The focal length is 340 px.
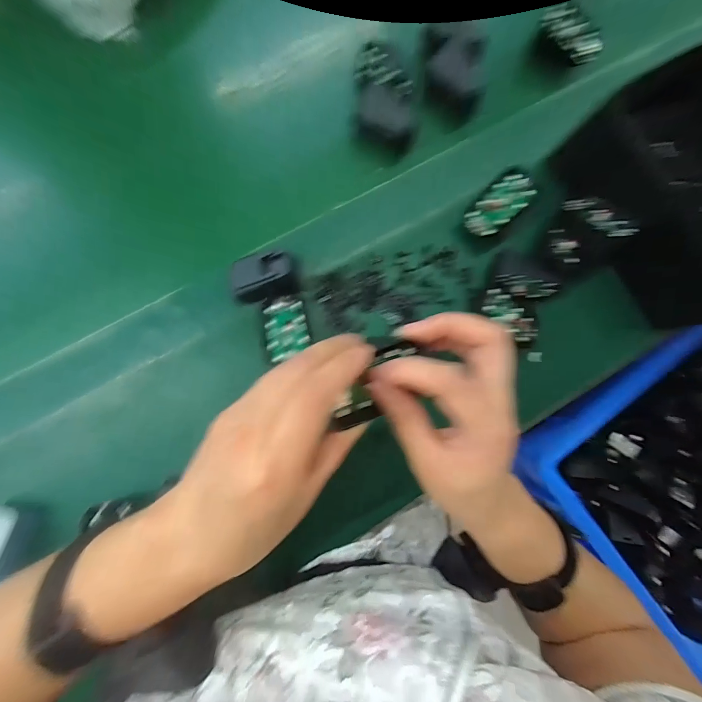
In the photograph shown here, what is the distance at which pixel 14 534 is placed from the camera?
287mm

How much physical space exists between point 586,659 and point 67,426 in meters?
0.458

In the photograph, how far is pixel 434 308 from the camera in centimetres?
35.7

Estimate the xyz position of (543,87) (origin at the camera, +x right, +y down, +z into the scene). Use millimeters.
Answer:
(229, -313, 406)

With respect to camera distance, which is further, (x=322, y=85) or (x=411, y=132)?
(x=322, y=85)

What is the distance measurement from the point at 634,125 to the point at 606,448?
0.373 meters

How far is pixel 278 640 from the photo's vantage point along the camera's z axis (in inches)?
7.38

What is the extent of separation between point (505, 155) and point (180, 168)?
52.5 cm

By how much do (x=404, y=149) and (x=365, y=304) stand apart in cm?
17.4

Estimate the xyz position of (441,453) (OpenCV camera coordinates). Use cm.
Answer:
(5.2, 6.0, 19.9)

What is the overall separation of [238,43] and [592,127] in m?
0.526

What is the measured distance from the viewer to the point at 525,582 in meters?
0.230

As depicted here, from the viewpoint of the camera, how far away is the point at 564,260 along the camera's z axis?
13.85 inches

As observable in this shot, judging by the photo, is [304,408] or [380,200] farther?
[380,200]

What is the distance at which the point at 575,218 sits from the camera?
343 millimetres

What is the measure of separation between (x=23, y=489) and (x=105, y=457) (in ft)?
0.223

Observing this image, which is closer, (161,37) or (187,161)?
(161,37)

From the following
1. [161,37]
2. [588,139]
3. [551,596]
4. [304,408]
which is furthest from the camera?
[161,37]

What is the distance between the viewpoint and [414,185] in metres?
0.372

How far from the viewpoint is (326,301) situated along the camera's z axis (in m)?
0.347

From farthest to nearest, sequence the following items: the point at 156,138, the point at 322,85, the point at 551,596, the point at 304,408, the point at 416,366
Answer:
the point at 322,85, the point at 156,138, the point at 551,596, the point at 416,366, the point at 304,408

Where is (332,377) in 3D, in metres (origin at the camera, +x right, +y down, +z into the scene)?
(-0.009, 0.013, 0.163)

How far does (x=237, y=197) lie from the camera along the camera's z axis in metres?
0.674
